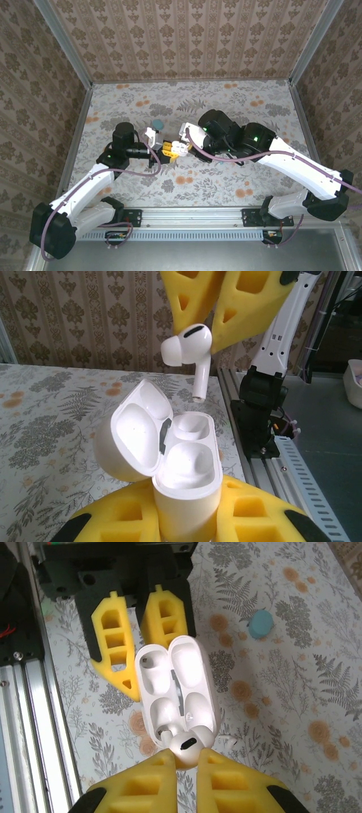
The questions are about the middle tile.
The vector from the charging case @ column 186, row 496 to pixel column 237, row 465 has a length of 38.6 cm.
The depth at pixel column 240, row 497 is 7.0 cm.
The Euclidean distance from pixel column 134, row 287 to pixel column 206, row 463 measures 68.2 cm.
